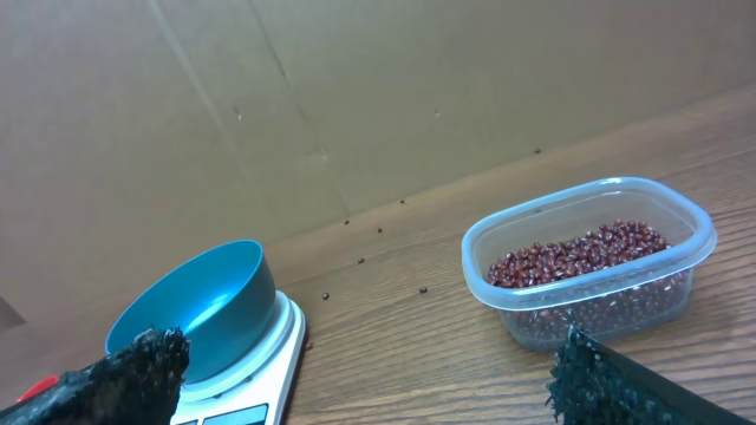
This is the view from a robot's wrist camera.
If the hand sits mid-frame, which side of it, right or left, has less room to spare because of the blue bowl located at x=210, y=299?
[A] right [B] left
[B]

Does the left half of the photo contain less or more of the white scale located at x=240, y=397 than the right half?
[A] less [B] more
[B]

